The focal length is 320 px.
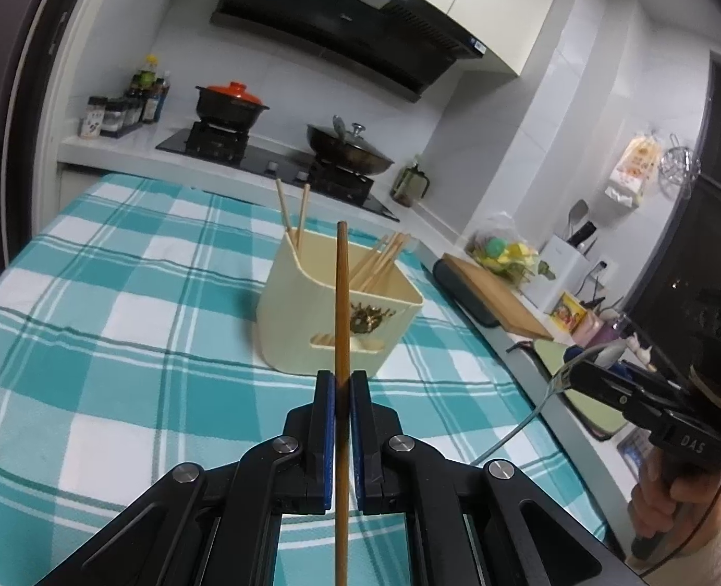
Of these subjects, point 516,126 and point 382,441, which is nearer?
point 382,441

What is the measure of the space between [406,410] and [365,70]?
1.264 meters

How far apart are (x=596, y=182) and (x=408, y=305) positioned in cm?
112.6

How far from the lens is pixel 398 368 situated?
1.503 feet

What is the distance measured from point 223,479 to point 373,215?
0.904 m

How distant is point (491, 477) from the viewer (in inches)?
2.46

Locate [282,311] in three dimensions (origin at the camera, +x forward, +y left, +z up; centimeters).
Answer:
(32.7, 8.0, -1.9)

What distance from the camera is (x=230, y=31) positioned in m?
0.827

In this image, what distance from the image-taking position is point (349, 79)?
109.5cm

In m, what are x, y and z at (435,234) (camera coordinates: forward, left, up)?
(1.114, -0.266, 0.207)

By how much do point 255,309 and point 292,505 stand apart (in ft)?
1.228

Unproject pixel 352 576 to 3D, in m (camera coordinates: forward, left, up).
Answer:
(0.182, 0.002, -0.224)

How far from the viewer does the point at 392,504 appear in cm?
6.6

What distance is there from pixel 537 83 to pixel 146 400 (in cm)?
132.8

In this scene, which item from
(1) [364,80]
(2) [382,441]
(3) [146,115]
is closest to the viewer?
(2) [382,441]

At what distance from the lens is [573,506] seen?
1.103 ft

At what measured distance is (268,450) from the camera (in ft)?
0.243

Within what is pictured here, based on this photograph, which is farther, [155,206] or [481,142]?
[481,142]

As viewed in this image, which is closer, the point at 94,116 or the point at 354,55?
the point at 94,116

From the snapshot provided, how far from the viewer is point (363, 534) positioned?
223 mm

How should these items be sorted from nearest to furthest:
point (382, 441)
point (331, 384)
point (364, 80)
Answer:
point (382, 441) < point (331, 384) < point (364, 80)

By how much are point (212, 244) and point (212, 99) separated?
553 mm

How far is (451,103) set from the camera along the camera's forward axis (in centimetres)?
125.0
